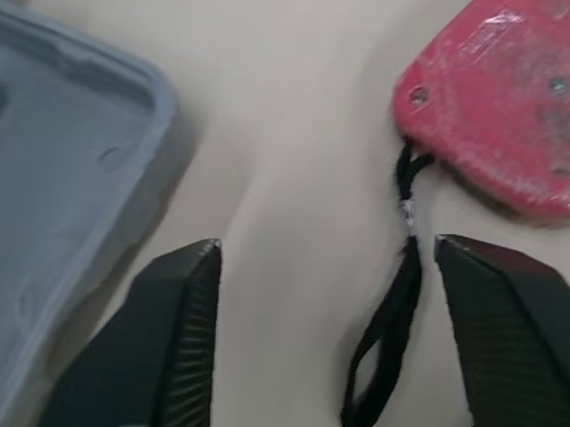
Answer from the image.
**what is distance of the point at (506,66) to the camera**
Approximately 13.2 centimetres

**Depth estimate for the pink tape measure at (550,116), please.**
Approximately 12.6 centimetres

**For the log: distance between the point at (506,66) and the pink tape measure at (550,116)?**
Approximately 1.6 centimetres

**If I'm looking through this camera, how far away is the point at (510,190)?**
Approximately 12.5 centimetres

**Is the point at (67,44) at less than 34 centimetres from the camera? Reply YES or NO.**
YES

